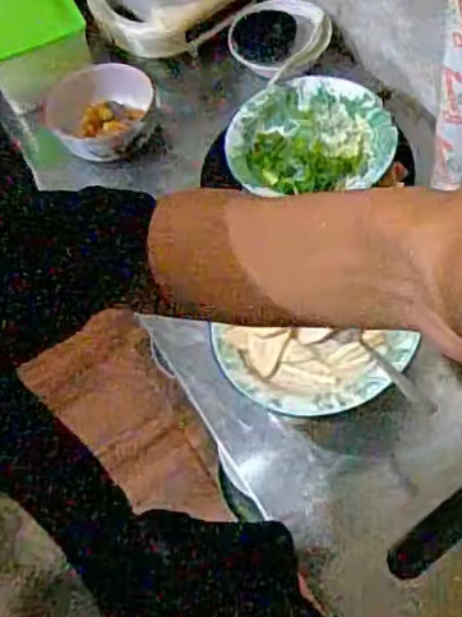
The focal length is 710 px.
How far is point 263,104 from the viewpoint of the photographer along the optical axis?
93.0cm

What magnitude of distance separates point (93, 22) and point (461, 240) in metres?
1.009

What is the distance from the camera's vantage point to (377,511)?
0.710m

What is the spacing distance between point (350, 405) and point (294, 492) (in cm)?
12.8

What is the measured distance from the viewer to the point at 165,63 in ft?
3.481

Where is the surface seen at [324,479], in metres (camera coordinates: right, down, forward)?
(0.098, 0.169, 0.742)

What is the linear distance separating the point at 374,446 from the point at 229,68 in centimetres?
60.2

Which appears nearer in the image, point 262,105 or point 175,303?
point 175,303

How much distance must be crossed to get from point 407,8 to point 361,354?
479 millimetres

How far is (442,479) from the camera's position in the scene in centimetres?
70.1

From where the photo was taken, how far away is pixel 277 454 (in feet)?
2.510

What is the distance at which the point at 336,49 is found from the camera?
3.332 feet

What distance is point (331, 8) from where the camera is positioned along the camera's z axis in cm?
96.8

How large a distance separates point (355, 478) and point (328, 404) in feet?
0.351

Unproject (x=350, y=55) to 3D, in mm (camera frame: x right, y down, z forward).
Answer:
(179, -378, 1005)

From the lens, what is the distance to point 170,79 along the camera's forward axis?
108.2 centimetres

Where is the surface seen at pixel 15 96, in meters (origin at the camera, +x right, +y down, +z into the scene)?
(-0.307, -0.309, 1.032)

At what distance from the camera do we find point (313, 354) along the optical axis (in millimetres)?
715

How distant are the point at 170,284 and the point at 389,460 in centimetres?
46.4
